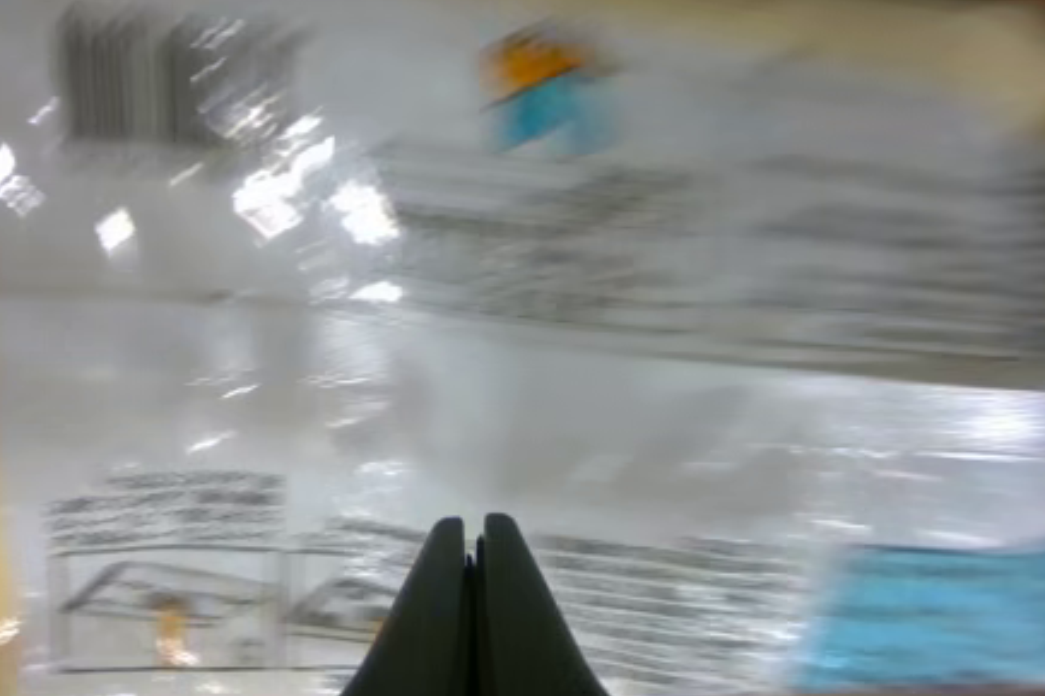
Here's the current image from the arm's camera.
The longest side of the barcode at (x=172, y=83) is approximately 3.3 centimetres.
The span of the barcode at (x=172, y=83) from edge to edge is 1.8 centimetres.
